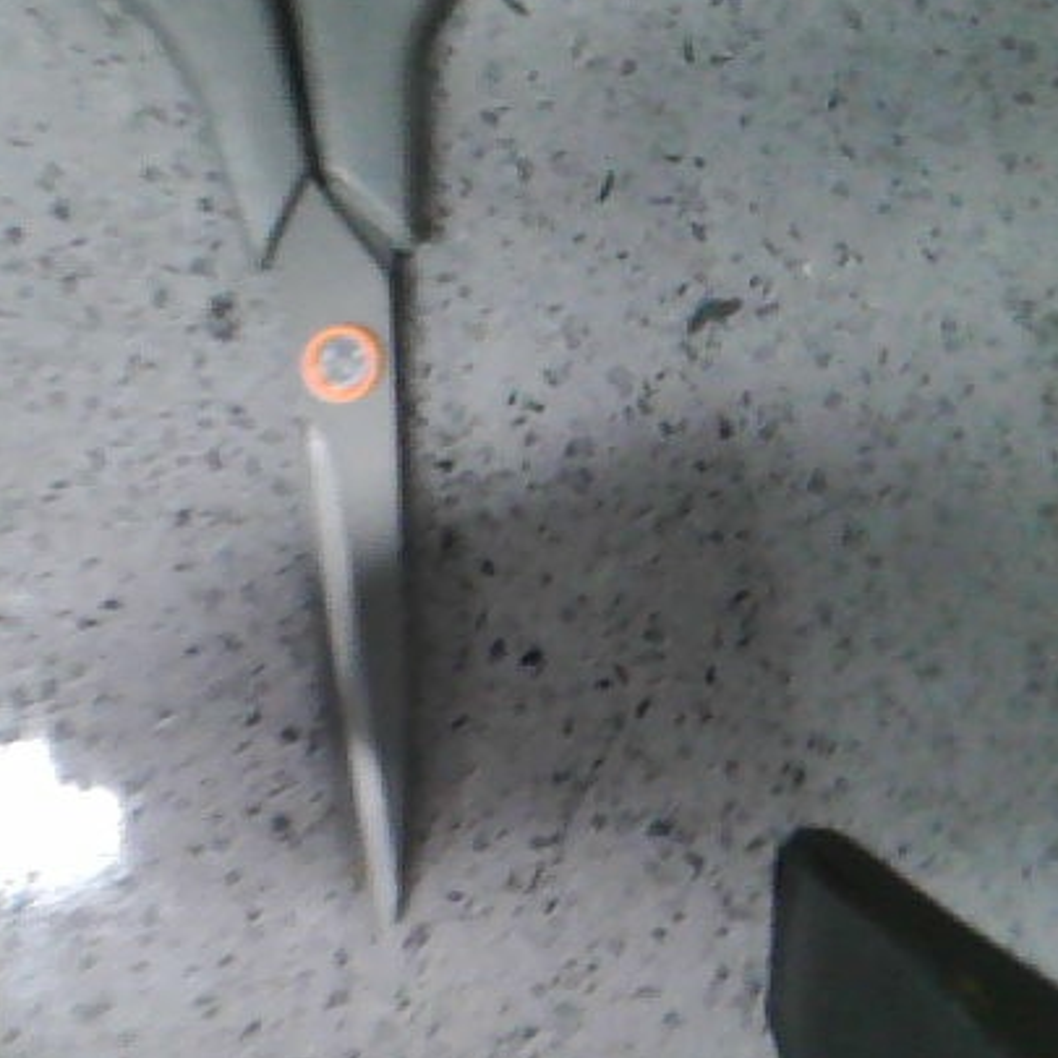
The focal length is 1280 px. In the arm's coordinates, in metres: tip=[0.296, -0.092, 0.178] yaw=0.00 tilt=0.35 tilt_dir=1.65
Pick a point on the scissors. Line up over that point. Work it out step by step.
Scissors: at (301, 71)
Going straight down, the gripper lands at: (394, 801)
Gap right in the picture ≈ -0.009 m
Gap up in the picture ≈ 0.102 m
Picture right, in the arm's axes = (cos(yaw), sin(yaw)) = (cos(0.00), sin(0.00)) = (1.000, 0.000)
Picture up, in the arm's axes = (-sin(yaw), cos(yaw)) = (0.000, 1.000)
Move = gap right × picture right + gap up × picture up = -0.009 × (1.000, 0.000) + 0.102 × (0.000, 1.000) = (-0.009, 0.102) m
Goal = tip + move = (0.296, -0.092) + (-0.009, 0.102) = (0.287, 0.010) m
Length of the move = √((-0.009)² + 0.102²) = 0.102 m
Already lined up (within 0.02 m)? 0.102 ≥ 0.02, so no
